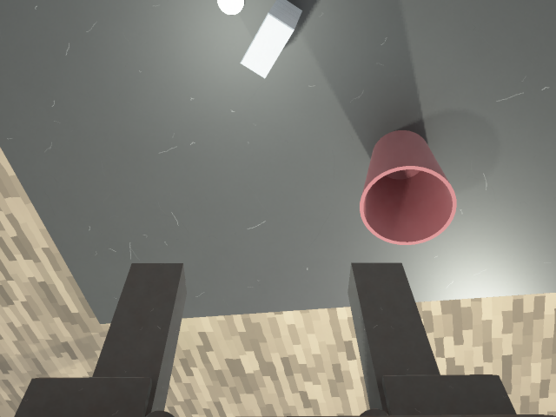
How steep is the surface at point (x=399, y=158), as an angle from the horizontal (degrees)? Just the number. 83
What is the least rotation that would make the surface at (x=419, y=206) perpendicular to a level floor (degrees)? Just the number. 8
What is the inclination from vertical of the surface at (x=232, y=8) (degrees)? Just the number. 90
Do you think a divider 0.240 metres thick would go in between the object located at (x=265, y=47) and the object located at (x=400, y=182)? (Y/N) N.
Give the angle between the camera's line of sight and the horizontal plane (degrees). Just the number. 56
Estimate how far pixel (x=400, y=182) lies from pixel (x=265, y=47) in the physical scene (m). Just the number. 0.189
